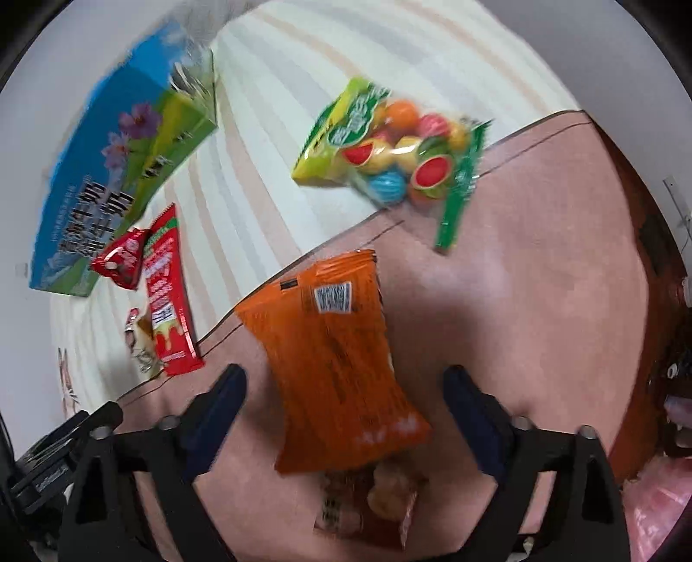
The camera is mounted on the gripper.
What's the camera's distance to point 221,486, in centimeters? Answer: 17.0
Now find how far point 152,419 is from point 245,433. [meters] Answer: 0.125
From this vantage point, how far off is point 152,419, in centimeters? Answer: 18.7
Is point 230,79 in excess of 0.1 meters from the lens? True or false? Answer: True.
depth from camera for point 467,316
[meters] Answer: 0.123
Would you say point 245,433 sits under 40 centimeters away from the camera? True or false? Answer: True.
